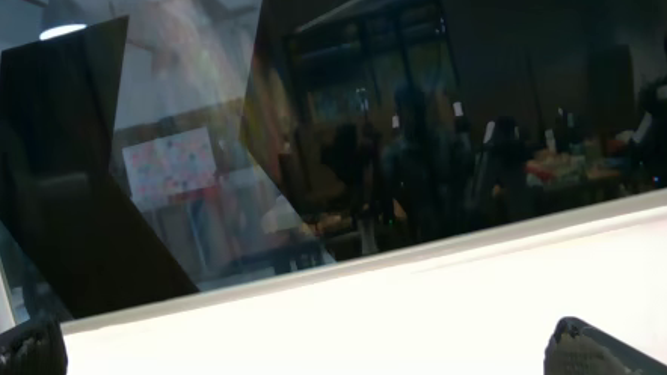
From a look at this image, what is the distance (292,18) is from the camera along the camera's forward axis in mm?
644

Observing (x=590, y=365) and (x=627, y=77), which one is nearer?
(x=590, y=365)

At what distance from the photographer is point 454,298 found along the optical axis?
2.197 ft

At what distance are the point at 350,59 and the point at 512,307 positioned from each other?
39.5 cm

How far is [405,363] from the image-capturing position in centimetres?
68.3

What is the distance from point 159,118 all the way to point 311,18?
0.817ft

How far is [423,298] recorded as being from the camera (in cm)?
67.1

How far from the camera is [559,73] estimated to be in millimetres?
651

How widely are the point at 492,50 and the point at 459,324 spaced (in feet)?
1.21

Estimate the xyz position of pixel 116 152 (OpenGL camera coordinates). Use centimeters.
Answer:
(-30.5, 4.9, -67.0)

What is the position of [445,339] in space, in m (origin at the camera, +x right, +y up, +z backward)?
(0.150, -0.205, -0.677)

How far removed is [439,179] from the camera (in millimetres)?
671

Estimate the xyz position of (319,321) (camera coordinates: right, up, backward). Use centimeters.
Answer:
(-2.1, -18.4, -67.9)

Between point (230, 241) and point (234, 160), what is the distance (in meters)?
0.12

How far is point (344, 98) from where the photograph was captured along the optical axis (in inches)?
25.89

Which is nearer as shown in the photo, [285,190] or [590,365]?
[590,365]

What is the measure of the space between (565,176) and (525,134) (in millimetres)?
78

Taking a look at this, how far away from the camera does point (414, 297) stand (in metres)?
0.67

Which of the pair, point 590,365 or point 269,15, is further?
point 269,15

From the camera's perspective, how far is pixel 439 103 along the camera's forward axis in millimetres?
657

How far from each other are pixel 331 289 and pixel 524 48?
409 mm
